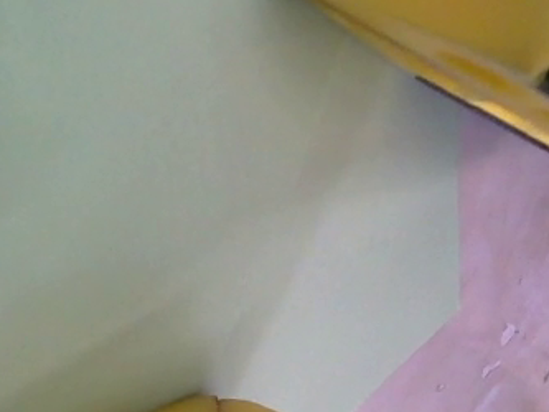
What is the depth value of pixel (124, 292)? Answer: I'd say 7.8 cm.
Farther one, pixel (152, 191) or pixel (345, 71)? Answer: It's pixel (345, 71).
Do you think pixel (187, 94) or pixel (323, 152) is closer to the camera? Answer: Pixel (187, 94) sits closer.
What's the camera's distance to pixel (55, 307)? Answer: Pixel (55, 307) sits about 7.1 cm away.
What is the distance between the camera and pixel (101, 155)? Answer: Pixel (101, 155) sits about 7.1 cm away.
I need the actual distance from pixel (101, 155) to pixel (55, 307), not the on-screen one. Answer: 1.8 cm
